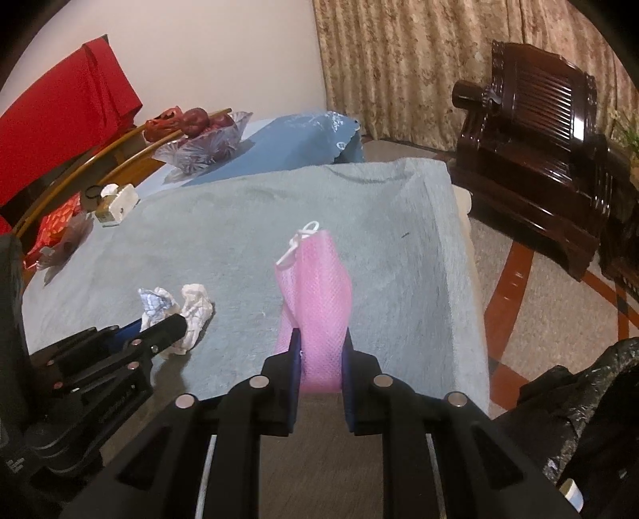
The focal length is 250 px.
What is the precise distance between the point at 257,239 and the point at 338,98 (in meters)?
2.36

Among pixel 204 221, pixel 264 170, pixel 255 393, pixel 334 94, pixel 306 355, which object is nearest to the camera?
pixel 255 393

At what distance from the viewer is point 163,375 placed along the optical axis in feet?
0.51

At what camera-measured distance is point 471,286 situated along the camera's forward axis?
0.475 feet

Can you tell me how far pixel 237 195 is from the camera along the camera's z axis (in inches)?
12.12

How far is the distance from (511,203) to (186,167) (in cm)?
116.3

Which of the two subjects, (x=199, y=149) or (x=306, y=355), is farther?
(x=199, y=149)

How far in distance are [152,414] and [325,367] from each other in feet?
0.48

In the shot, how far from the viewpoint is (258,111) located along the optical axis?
1.64 metres

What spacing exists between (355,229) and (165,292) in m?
0.17

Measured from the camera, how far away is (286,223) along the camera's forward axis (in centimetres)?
25.2

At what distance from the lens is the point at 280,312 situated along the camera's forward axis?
0.18 m

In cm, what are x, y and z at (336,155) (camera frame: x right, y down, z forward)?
(5.3, -36.2, 70.6)

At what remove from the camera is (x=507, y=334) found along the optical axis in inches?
23.49

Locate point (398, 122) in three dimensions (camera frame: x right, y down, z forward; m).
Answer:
(0.669, -1.265, 1.728)

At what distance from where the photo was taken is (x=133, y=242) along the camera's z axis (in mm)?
323

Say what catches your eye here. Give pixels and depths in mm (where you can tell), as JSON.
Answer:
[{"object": "black trash bag", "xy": [591, 403]}, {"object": "pink face mask", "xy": [316, 296], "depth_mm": 112}]

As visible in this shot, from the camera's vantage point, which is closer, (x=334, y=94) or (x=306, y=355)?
(x=306, y=355)
